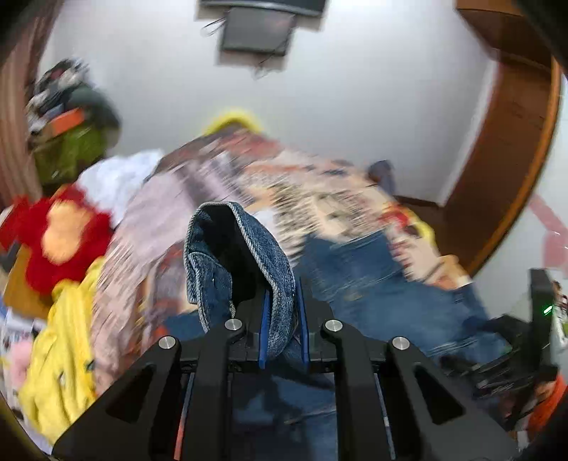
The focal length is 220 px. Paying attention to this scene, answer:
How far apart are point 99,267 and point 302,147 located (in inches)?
55.04

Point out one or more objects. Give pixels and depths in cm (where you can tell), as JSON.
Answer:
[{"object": "yellow garment", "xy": [60, 362]}, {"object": "red plush toy", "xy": [60, 234]}, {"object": "printed bedspread", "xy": [284, 184], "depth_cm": 55.5}, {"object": "denim cuff", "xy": [245, 270]}]

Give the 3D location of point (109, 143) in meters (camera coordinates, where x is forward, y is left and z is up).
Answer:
(1.131, 1.295, 0.630)

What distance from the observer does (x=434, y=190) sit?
1.858 meters

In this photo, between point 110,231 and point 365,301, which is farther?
point 110,231

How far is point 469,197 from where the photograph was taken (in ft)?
4.946

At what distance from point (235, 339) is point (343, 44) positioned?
5.080 feet

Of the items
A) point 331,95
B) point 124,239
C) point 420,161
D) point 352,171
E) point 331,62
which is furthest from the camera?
point 420,161

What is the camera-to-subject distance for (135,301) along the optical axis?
27.5 centimetres

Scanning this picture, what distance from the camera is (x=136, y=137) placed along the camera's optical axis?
3.868 feet

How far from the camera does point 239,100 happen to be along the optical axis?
3.857 ft

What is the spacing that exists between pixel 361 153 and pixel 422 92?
0.757 meters

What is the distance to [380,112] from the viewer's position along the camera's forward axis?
131.0cm

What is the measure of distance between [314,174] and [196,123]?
1.027 m

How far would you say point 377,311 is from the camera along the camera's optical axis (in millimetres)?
303

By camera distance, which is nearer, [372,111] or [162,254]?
[162,254]

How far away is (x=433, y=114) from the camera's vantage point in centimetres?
131.2

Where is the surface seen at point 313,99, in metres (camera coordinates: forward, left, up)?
(1.229, -0.188, 0.834)
